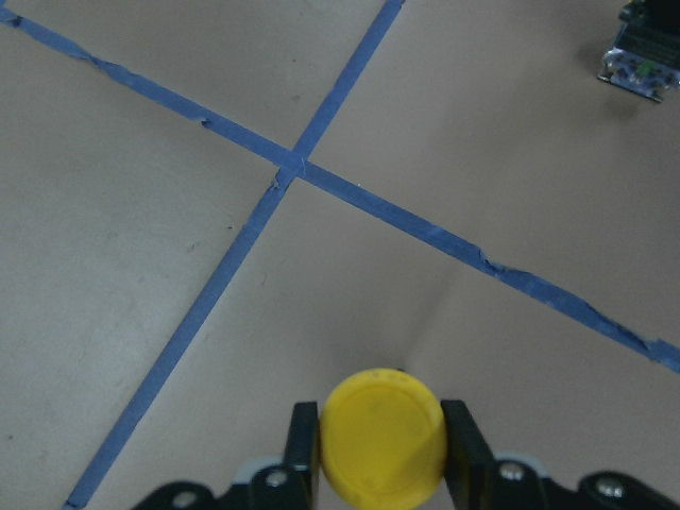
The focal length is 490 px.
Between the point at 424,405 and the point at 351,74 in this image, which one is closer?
the point at 424,405

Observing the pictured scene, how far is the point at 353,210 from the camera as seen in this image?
0.804 ft

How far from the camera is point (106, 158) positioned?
10.82 inches

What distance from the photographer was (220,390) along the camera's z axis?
233mm

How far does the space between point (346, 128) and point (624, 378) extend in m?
0.174

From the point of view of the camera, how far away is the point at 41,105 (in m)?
0.291

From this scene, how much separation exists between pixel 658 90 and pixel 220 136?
0.720 ft

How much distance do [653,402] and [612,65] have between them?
0.154m

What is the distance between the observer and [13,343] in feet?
0.840

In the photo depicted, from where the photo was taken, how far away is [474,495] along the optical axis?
120 millimetres

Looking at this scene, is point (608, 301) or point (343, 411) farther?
point (608, 301)

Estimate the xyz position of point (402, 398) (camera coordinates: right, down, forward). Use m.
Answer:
(0.017, 0.044, 0.147)

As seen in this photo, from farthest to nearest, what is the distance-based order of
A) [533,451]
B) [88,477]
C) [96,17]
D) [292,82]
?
[96,17]
[292,82]
[88,477]
[533,451]

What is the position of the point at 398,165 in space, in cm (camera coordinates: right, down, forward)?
(2.6, -4.4, 24.7)

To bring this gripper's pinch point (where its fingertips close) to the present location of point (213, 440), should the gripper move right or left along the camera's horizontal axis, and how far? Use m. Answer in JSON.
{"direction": "left", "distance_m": 0.073}

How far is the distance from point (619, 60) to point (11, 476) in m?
0.352

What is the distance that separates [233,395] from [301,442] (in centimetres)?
11.0

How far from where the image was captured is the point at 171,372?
0.785 feet

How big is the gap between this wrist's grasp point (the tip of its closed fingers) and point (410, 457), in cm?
1.9

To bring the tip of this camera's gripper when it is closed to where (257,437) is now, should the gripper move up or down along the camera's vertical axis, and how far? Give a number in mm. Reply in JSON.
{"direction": "down", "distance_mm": 25}

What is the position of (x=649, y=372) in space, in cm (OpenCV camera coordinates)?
(12.8, 5.1, 20.7)

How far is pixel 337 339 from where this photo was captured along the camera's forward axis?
23.1cm

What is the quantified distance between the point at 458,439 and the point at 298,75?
0.208 metres

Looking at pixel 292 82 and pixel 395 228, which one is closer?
pixel 395 228

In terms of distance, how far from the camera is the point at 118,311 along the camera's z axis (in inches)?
9.89

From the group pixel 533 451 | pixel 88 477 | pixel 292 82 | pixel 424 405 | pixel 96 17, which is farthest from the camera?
pixel 96 17

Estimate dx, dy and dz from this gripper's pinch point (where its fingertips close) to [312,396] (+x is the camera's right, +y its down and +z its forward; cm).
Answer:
(-2.6, 0.7, 6.7)
